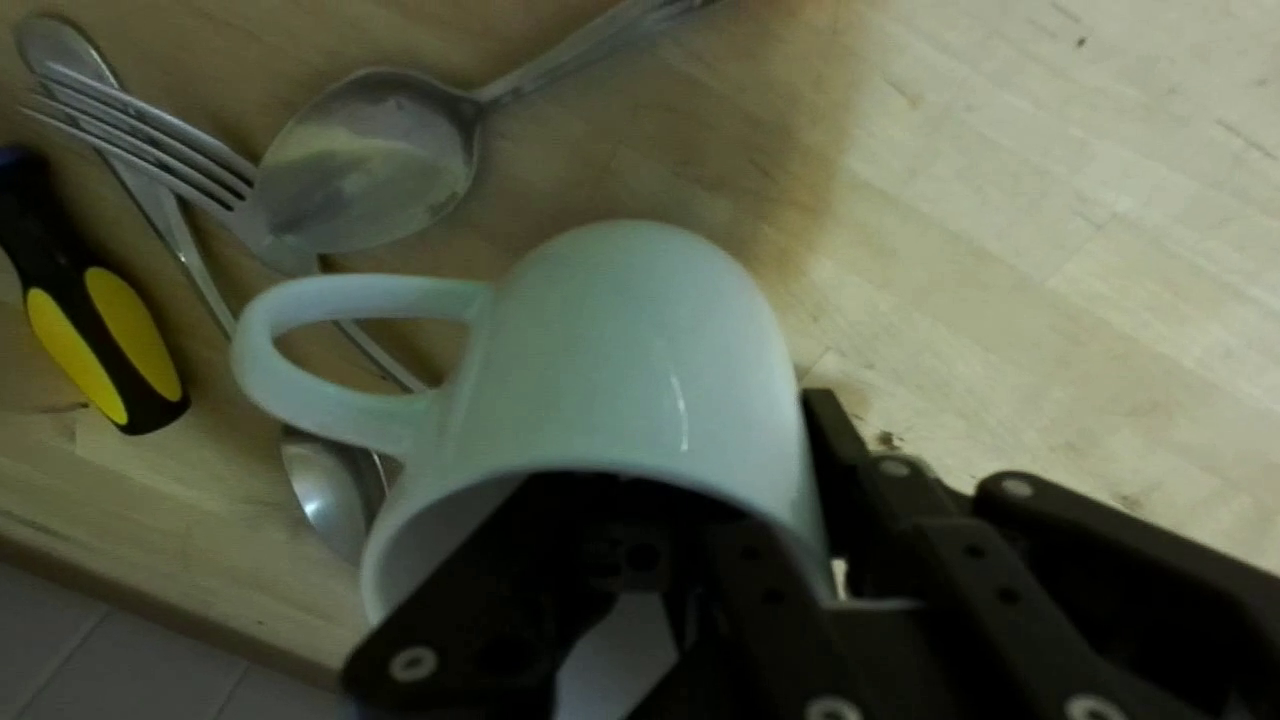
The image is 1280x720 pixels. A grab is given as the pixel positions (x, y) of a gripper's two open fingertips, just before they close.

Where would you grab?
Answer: [[301, 41], [444, 249]]

